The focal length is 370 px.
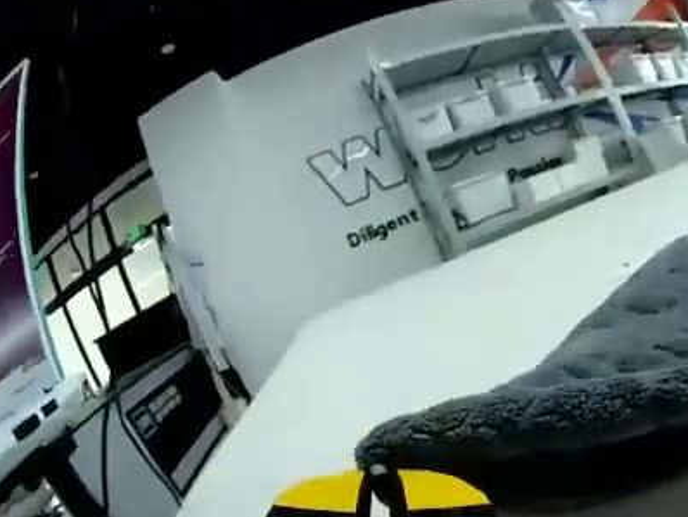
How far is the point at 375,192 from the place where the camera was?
101.86 inches

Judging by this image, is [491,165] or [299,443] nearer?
[299,443]

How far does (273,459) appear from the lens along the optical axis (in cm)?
27.1

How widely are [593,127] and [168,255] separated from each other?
3372 millimetres

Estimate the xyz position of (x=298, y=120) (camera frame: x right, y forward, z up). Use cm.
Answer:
(-35.0, 258.9, 103.2)

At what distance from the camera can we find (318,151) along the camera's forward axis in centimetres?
259.3

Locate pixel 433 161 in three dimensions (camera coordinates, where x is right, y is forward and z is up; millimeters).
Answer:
(627, 2546, 712)

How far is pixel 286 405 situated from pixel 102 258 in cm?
379.6

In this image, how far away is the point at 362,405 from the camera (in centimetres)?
30.9

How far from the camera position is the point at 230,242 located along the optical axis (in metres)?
2.548

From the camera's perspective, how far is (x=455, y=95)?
8.258ft

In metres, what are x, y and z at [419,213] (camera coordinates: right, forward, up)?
(0.529, 2.571, 0.326)

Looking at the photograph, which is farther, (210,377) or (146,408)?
(210,377)

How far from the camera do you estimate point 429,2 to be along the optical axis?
2485mm

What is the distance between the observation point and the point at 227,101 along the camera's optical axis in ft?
8.192

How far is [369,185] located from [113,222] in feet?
8.652

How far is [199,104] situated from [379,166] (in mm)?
1447

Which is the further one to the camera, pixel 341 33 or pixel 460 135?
pixel 341 33

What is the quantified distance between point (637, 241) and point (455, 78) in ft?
8.402

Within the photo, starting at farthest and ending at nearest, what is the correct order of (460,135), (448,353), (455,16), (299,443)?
(455,16) > (460,135) > (448,353) > (299,443)

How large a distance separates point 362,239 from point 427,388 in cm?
233.8

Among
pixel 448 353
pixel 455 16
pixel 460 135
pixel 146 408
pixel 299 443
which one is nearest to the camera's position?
pixel 299 443

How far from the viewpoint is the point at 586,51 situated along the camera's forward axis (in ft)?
5.888
